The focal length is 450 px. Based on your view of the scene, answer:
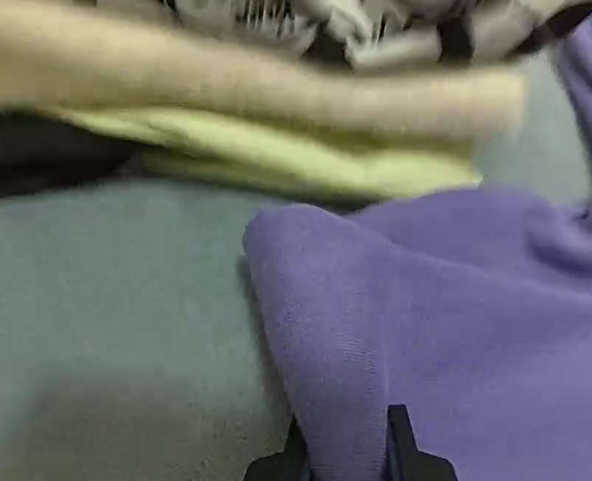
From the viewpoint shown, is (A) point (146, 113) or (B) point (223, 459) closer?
(B) point (223, 459)

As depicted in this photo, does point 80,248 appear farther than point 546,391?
Yes

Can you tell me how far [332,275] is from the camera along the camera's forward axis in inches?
4.45

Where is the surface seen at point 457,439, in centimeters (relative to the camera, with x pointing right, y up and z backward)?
(4.3, -5.2, -10.7)

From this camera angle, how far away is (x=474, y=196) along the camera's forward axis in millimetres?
148

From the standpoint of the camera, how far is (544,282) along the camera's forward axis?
0.14 m

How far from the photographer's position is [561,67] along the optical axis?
0.28m

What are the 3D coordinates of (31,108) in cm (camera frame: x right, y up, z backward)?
(-10.2, 5.4, -15.0)

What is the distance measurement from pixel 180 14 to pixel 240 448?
0.431 feet

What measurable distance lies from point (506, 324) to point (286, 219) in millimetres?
72

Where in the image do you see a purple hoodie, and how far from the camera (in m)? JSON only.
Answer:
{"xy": [562, 367], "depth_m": 0.120}

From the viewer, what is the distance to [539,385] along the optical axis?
0.383 ft

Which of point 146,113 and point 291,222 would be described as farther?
point 146,113

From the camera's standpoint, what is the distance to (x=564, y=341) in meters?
0.12

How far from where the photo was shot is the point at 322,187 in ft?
0.53

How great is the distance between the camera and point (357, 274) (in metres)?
0.12

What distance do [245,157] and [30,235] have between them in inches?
3.43

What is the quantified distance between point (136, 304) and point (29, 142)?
0.08 m
